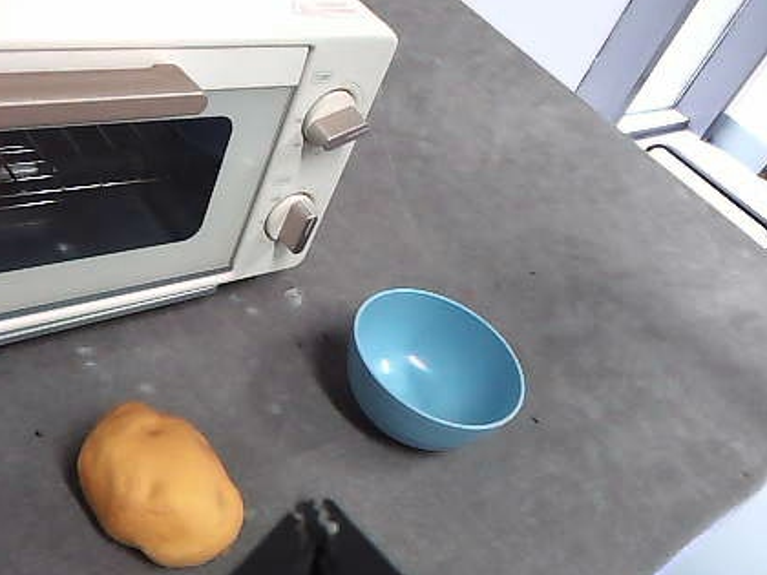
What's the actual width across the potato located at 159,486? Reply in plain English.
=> Something like 2.6 inches.
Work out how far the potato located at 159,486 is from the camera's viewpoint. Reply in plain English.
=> It's about 15.6 inches away.
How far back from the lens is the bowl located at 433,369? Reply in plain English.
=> Roughly 22.9 inches.
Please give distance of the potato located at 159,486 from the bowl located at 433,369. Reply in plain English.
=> roughly 9.8 inches
